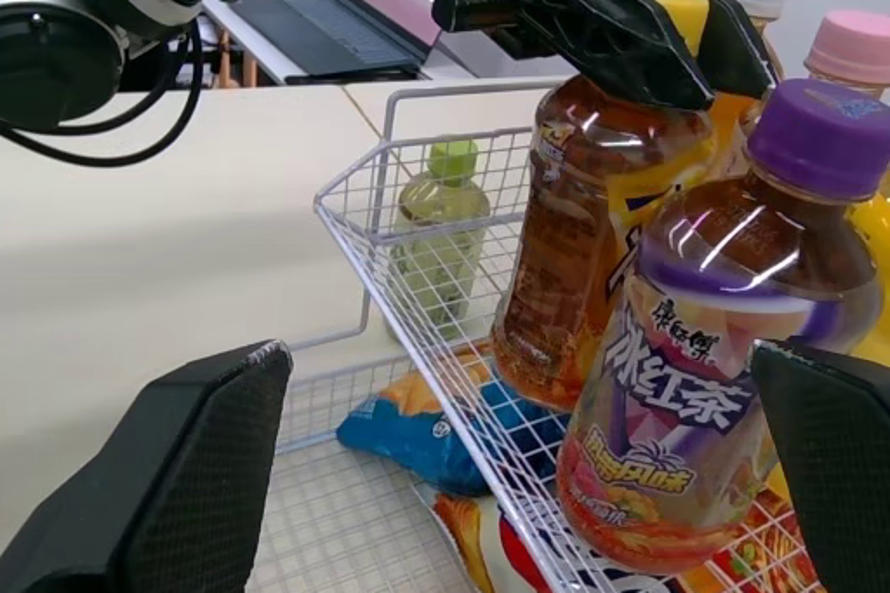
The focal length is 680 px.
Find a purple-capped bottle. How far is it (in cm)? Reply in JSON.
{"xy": [753, 256], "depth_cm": 15.9}
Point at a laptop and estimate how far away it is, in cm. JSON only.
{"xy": [374, 26], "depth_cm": 121.0}
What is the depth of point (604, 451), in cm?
20.2
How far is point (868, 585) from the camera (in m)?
0.075
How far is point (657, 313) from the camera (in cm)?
17.0
